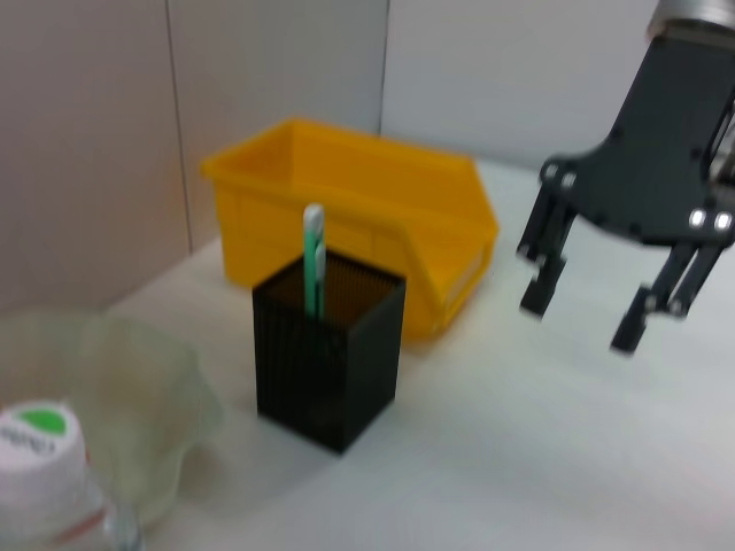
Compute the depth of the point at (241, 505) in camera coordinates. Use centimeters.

42.2 centimeters

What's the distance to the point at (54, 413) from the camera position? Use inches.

9.3 inches

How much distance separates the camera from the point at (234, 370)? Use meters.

0.526 meters

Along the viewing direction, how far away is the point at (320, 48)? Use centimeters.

76.2 centimeters

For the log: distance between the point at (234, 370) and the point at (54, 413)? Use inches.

11.5 inches

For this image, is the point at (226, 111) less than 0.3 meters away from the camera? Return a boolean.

false

